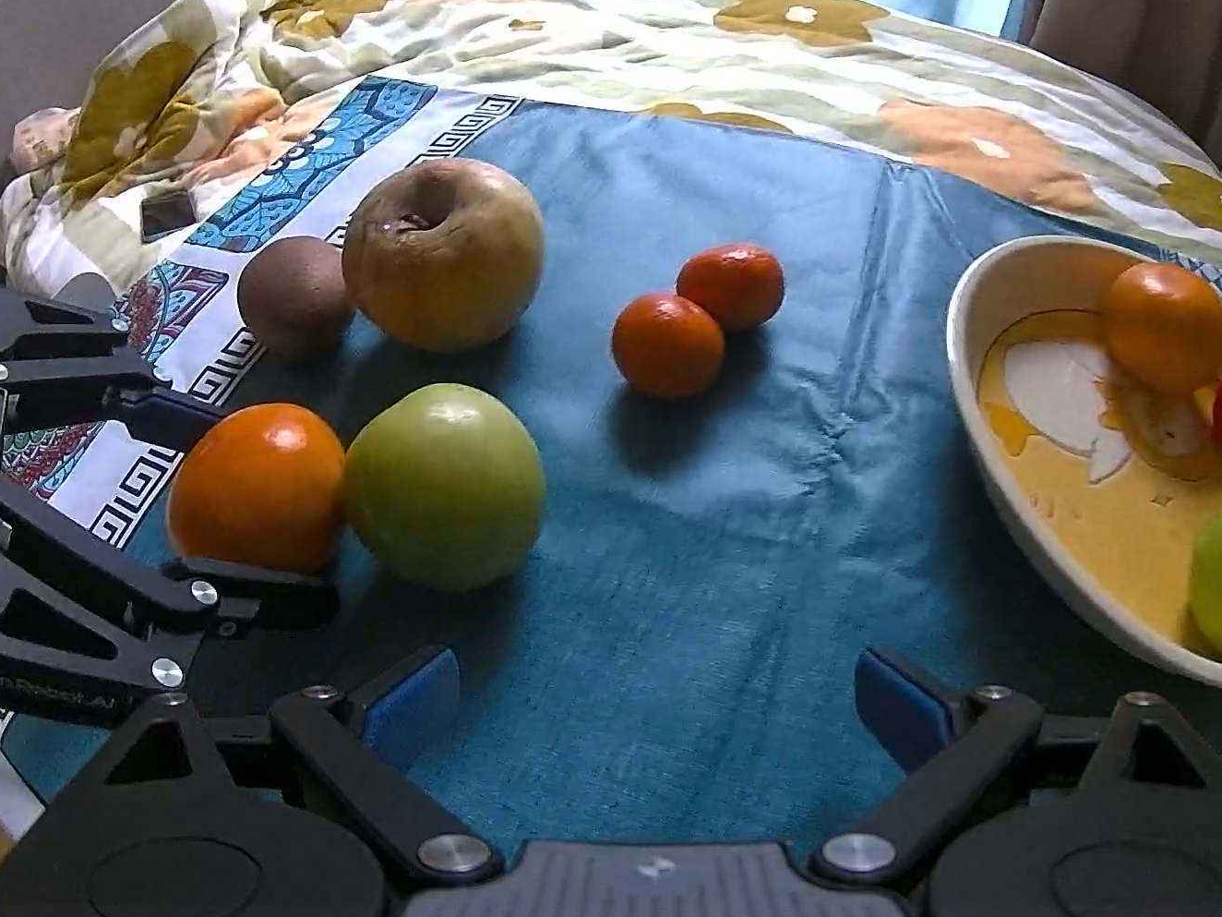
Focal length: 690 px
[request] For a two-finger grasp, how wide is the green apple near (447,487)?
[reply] 5.3 centimetres.
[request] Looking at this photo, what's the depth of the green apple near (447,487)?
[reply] 16.5 centimetres.
